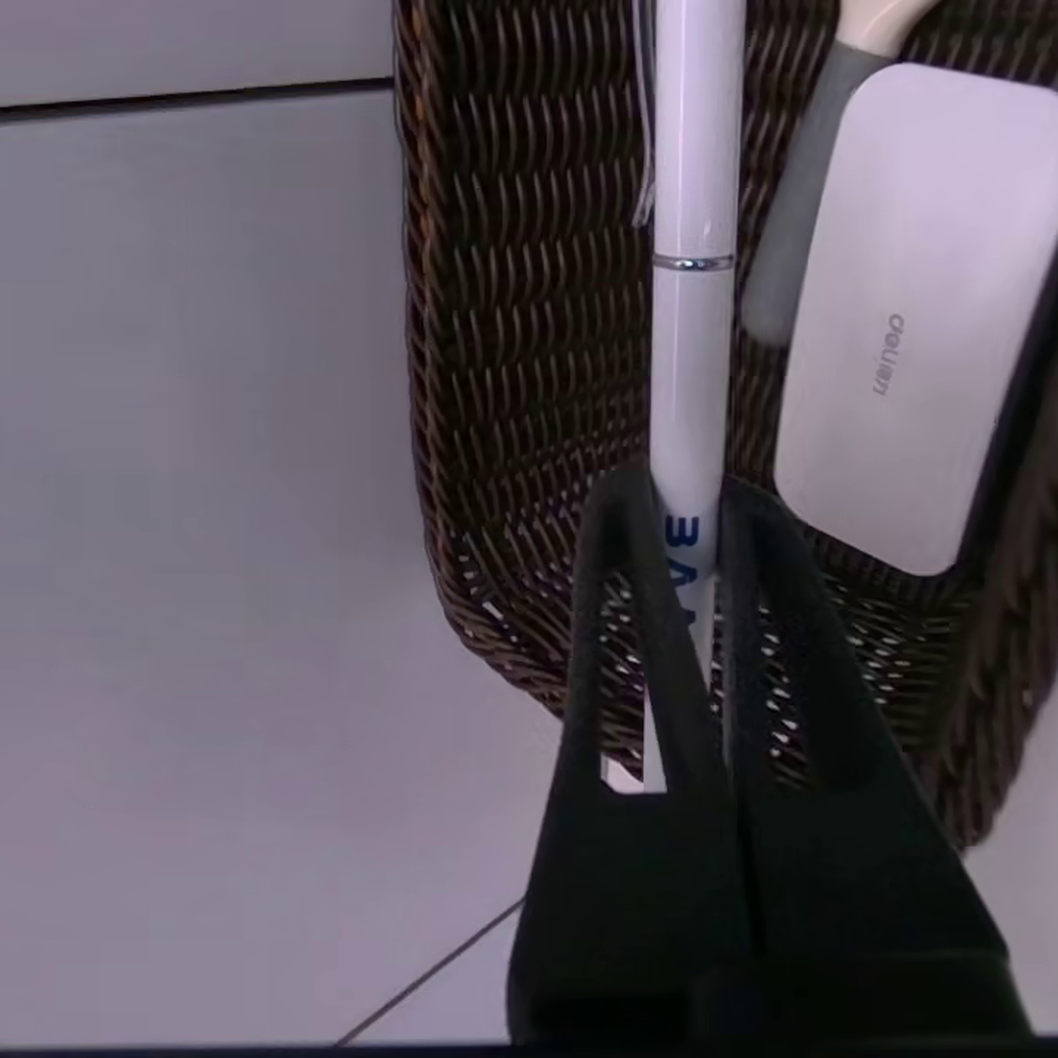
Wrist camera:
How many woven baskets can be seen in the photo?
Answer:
There is one woven basket.
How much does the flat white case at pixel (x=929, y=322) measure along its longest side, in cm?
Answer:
12.2
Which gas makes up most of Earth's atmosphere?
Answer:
Nitrogen makes up most of Earth's atmosphere.
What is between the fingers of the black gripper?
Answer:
A white cylindrical, pen-like object with dark blue lettering is between the gripper's fingers.
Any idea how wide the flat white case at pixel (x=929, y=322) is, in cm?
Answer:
5.9
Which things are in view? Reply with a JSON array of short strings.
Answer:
["dark brown woven basket", "white pen-like stick", "white rounded rectangular object", "grey and cream handle", "black gripper", "pale tiled surface"]
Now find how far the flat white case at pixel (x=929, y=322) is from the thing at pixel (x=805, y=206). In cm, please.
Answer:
4.8
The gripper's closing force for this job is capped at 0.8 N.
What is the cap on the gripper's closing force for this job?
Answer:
The closing force is capped at 0.8 N.
